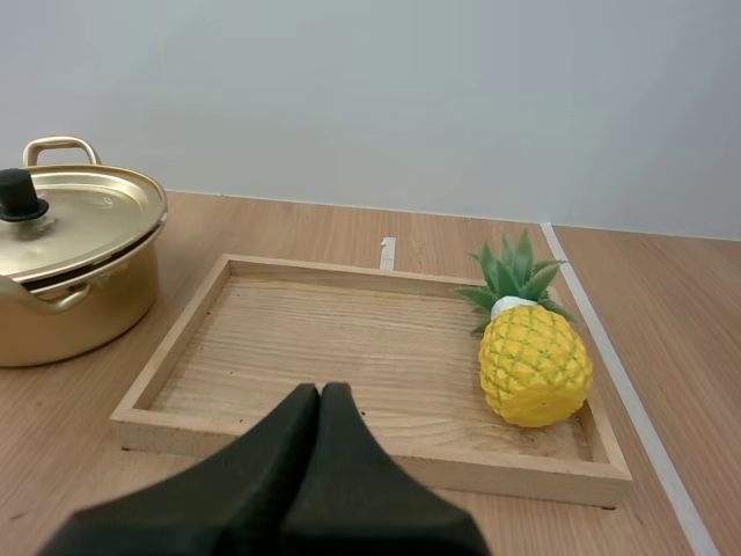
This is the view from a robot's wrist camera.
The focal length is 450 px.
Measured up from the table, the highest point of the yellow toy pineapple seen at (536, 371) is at 6.8cm.
